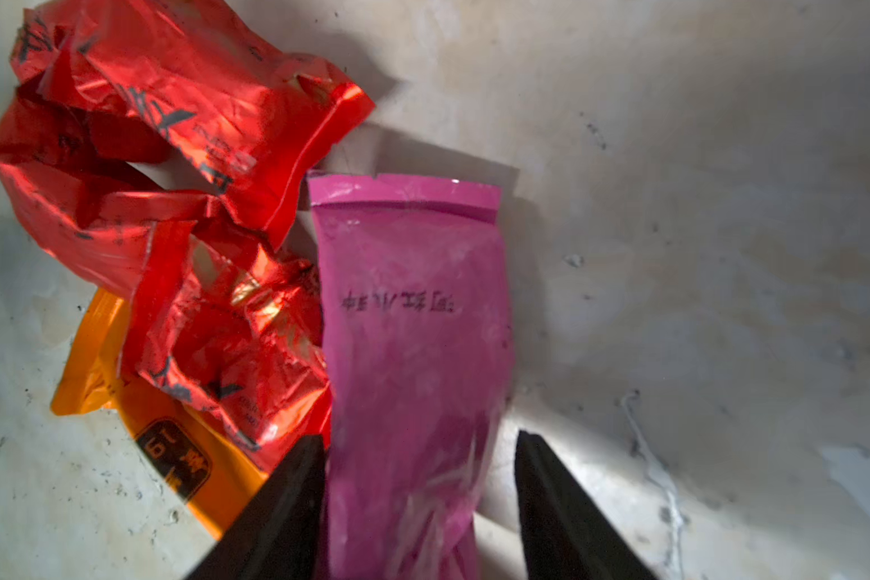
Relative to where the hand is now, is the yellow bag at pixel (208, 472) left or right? Left.
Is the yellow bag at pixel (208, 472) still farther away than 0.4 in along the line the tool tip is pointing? Yep.
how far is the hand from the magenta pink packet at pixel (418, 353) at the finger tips Approximately 31 mm.
